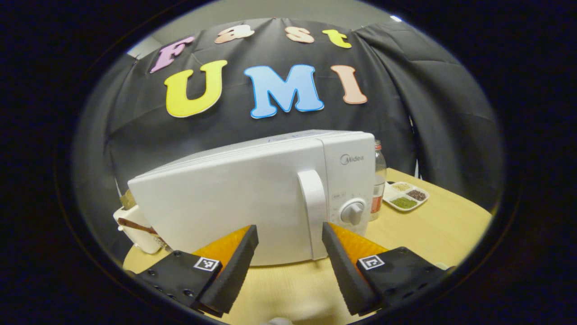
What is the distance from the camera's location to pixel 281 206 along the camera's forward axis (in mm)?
172

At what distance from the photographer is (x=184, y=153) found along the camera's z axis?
52.0cm

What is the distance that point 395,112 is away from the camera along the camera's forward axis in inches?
28.11

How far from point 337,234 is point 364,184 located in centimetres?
9.8

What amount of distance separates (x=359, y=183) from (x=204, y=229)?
24.1cm

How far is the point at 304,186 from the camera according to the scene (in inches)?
5.88

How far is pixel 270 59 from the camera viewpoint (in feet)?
1.911

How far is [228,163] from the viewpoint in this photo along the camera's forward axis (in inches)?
5.93

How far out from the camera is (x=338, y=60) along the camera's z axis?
661mm

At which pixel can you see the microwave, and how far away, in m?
(252,198), 0.165 m

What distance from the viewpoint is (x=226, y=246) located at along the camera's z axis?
96mm

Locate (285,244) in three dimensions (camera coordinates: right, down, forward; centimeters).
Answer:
(-0.5, 14.2, 19.4)

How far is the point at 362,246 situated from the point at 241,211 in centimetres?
14.5

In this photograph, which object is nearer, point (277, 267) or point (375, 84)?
point (277, 267)

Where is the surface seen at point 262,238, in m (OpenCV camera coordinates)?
(-0.039, 0.124, 0.185)

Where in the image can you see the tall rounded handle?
(311, 203)

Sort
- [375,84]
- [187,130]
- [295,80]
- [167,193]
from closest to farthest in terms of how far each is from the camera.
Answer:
[167,193] → [187,130] → [295,80] → [375,84]

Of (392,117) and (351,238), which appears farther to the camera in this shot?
(392,117)
